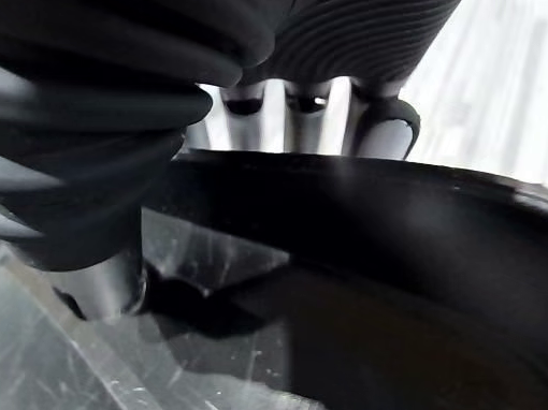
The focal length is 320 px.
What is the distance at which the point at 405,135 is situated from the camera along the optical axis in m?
0.12

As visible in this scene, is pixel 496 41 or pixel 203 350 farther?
pixel 496 41

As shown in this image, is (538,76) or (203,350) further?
(538,76)

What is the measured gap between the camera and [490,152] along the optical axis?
2.309 ft

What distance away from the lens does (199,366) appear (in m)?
0.08

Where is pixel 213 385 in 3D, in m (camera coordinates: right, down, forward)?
(-0.014, 0.042, 0.077)

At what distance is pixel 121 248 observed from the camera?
0.07 meters

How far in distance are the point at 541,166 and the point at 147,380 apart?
2.580 feet

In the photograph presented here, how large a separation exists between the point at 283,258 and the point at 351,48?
61 millimetres

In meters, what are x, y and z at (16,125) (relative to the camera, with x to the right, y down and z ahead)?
(-0.033, -0.010, 0.040)

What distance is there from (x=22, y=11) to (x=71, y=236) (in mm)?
42

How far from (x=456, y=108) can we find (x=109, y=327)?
2.970ft

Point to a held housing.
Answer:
[437, 230]

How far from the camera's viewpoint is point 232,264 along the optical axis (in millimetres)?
101

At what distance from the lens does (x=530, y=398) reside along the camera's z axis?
0.247ft

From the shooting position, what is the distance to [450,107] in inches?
32.13

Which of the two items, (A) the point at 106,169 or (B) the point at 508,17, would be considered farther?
(B) the point at 508,17

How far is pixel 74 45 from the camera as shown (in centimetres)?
3.6
